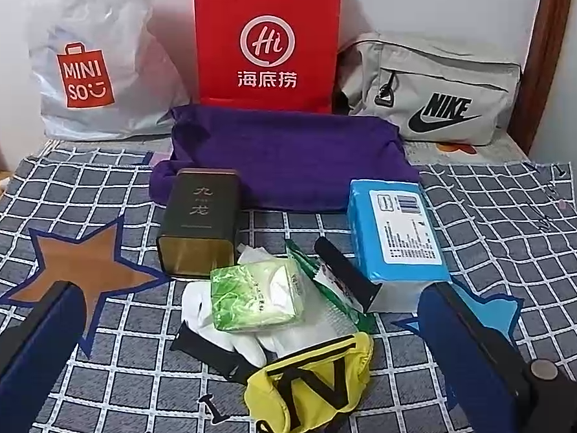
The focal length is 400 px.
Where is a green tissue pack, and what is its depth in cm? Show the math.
Location: (253, 295)
Opposite edges: (211, 303), (300, 288)
Span in the image = √((300 - 211)² + (303 - 288)²) = 90 px
True span ≈ 7.6 cm
Depth = focal length · true span / span in the image = 400 · 7.6 / 90 = 33.8 cm
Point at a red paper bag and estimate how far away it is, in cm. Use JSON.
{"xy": [264, 21], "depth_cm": 58.1}
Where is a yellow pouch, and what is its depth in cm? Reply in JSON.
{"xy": [297, 395], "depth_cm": 28.0}
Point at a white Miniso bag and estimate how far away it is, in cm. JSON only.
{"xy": [106, 79], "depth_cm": 54.3}
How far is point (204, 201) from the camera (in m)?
0.426
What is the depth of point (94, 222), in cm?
47.8
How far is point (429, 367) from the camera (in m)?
0.321
